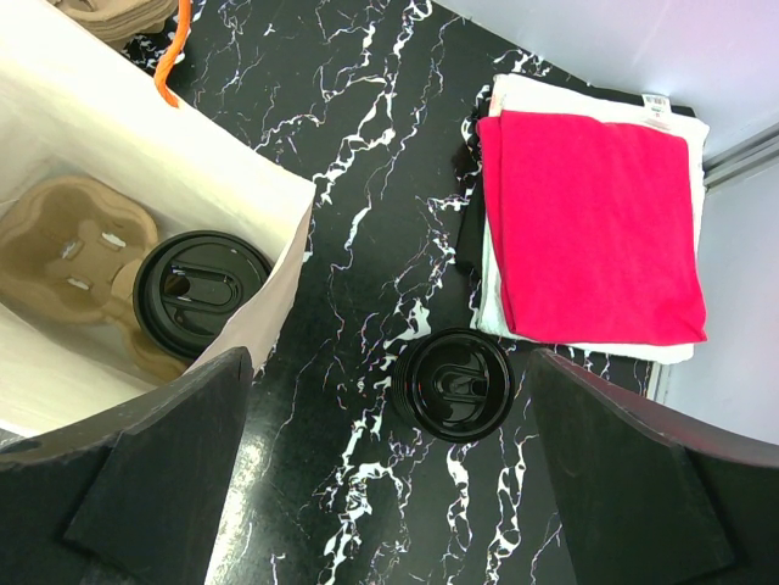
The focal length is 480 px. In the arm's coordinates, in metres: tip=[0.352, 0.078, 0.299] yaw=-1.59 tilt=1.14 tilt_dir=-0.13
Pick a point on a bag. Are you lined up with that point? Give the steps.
Bag: at (82, 112)
Where the gripper would land if it went straight down: (316, 400)
Gap right in the picture: about -0.136 m
Gap up in the picture: about 0.129 m
Picture right, in the arm's axes = (cos(yaw), sin(yaw)) = (cos(-1.59), sin(-1.59)) = (-0.019, -1.000)
Picture up, in the arm's axes = (-sin(yaw), cos(yaw)) = (1.000, -0.019)
Move = gap right * picture right + gap up * picture up = -0.136 * (-0.019, -1.000) + 0.129 * (1.000, -0.019) = (0.132, 0.134) m
Goal = tip + move = (0.352, 0.078) + (0.132, 0.134) = (0.484, 0.212) m
Length of the move = sqrt(0.132^2 + 0.134^2) = 0.188 m
Lined up (within 0.02 m)? 0.188 >= 0.02, so no
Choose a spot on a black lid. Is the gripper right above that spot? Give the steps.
Black lid: at (196, 279)
Where the gripper would land if it went straight down: (316, 400)
Gap right in the picture: about -0.086 m
Gap up in the picture: about 0.067 m
Picture right, in the arm's axes = (cos(yaw), sin(yaw)) = (cos(-1.59), sin(-1.59)) = (-0.019, -1.000)
Picture up, in the arm's axes = (-sin(yaw), cos(yaw)) = (1.000, -0.019)
Move = gap right * picture right + gap up * picture up = -0.086 * (-0.019, -1.000) + 0.067 * (1.000, -0.019) = (0.069, 0.085) m
Goal = tip + move = (0.352, 0.078) + (0.069, 0.085) = (0.421, 0.163) m
Length of the move = sqrt(0.069^2 + 0.085^2) = 0.109 m
Lined up (within 0.02 m)? 0.109 >= 0.02, so no
